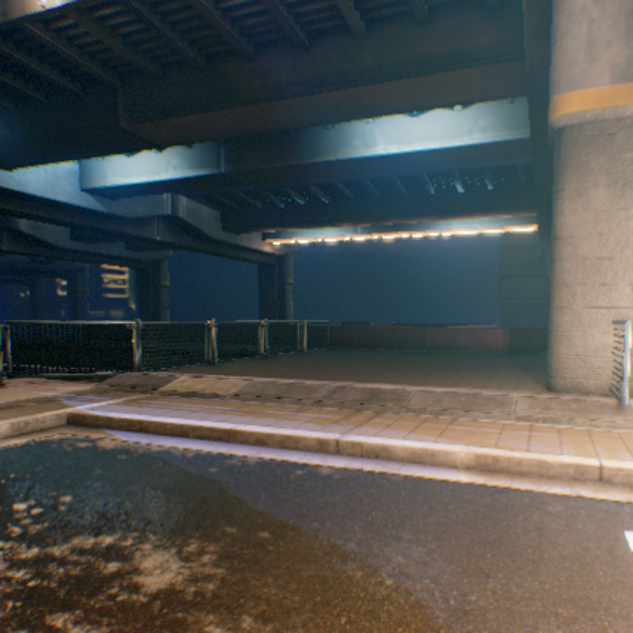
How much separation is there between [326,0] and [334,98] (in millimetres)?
2328

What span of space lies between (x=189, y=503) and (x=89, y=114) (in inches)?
700

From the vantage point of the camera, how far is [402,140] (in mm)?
18752

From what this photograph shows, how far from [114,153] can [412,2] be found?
13.2 metres

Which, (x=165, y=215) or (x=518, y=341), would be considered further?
(x=165, y=215)

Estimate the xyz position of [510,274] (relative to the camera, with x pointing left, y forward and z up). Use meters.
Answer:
(-19.90, 46.58, 4.09)

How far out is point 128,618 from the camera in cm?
258

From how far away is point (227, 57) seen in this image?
51.6 ft

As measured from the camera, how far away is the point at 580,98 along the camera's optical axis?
7.52 metres

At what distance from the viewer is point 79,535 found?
366 cm

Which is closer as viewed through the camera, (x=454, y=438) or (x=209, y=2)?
(x=454, y=438)

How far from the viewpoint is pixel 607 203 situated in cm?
735

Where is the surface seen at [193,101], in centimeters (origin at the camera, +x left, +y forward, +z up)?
(374, 1634, 671)

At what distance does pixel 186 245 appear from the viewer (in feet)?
115

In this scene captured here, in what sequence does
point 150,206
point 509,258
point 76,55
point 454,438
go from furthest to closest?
point 509,258 > point 150,206 > point 76,55 > point 454,438

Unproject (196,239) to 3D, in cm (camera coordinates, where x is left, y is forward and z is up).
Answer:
(829, 3601, 531)

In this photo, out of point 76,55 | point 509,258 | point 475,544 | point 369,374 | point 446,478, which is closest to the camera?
point 475,544

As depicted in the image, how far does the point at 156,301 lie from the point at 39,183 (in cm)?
2889

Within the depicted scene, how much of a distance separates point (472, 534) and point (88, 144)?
20.4m

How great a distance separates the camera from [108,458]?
5682mm

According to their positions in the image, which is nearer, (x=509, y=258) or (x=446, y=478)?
(x=446, y=478)

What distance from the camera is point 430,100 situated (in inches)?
561

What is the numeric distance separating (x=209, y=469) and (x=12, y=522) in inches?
68.7
